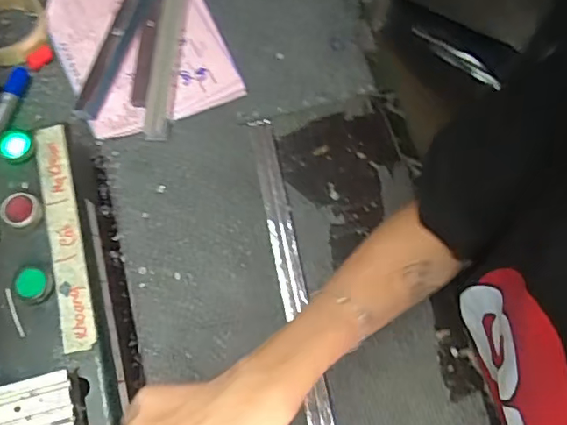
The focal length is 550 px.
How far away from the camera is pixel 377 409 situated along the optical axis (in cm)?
46.6

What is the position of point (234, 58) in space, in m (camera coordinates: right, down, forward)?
(-0.052, -0.163, 0.575)

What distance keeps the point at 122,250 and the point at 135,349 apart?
0.093 m

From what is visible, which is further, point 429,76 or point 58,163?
point 429,76

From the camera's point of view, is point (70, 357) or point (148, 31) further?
point (148, 31)

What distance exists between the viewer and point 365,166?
0.551 metres

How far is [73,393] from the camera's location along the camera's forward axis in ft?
1.176

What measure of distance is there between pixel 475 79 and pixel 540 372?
130.1 cm

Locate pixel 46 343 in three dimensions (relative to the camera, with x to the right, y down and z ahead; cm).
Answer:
(-17.4, 9.6, 39.1)

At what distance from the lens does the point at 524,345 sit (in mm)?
318

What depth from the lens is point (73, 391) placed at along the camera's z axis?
0.360m

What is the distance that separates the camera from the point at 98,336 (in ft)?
1.301

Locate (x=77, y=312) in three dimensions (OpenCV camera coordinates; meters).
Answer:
(-0.154, 0.075, 0.400)

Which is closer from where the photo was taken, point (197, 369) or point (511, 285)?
point (511, 285)

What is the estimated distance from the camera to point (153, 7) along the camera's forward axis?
1.950 ft

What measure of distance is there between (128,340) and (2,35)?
36.4cm

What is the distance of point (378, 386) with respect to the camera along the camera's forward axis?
18.64 inches

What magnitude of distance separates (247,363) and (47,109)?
364 millimetres

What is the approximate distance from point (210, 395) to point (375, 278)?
136 millimetres

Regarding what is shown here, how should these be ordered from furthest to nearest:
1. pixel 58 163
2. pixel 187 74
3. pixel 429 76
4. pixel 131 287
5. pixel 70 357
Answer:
pixel 429 76
pixel 187 74
pixel 131 287
pixel 58 163
pixel 70 357

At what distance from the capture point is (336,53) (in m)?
0.596

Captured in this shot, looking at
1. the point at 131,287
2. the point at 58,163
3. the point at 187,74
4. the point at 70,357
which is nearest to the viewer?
the point at 70,357

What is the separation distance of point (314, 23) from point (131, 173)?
263 millimetres
